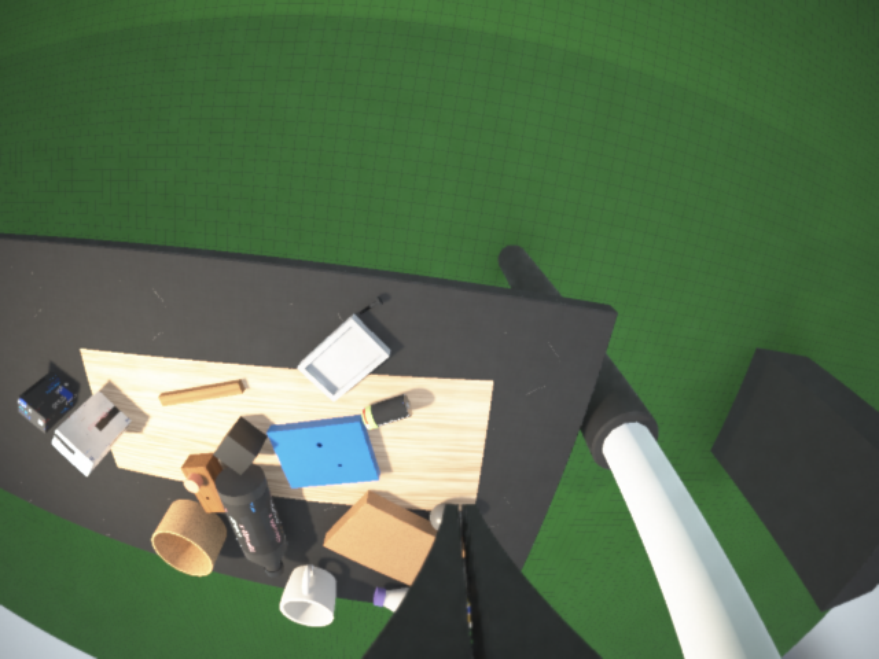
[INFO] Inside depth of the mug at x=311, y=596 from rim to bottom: 0.064 m
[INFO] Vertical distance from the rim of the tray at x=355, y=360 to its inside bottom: 0.009 m
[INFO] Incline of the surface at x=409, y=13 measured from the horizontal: 0°
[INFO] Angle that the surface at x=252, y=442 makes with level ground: 89°
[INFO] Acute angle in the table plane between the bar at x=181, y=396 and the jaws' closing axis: 13°
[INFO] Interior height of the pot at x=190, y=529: 0.066 m
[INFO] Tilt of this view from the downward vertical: 23°
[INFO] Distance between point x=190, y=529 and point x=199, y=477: 0.100 m
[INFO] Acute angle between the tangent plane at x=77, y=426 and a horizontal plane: 90°
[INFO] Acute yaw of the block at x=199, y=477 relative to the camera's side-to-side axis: 80°
